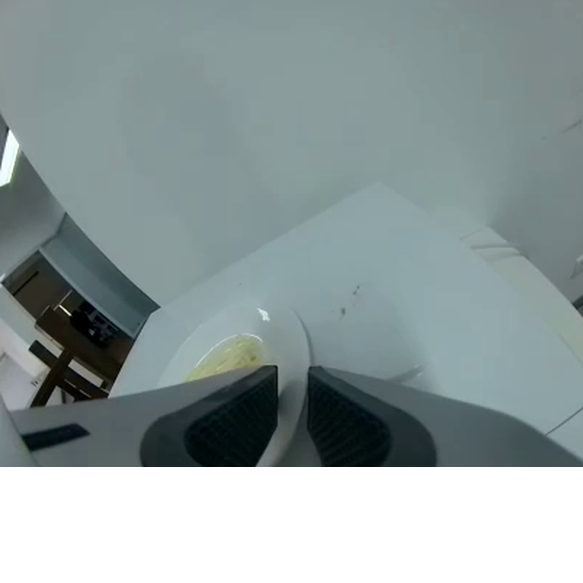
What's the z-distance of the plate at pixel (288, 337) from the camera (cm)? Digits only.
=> 13.0
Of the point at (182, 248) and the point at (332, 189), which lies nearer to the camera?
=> point at (332, 189)
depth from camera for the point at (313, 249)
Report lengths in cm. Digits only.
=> 23.2
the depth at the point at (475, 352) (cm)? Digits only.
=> 7.3
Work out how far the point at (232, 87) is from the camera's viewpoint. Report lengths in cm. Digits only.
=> 32.1
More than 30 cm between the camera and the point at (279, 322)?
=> no
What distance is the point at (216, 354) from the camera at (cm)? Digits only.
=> 14.4
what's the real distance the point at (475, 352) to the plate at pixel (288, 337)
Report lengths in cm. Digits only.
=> 10.4
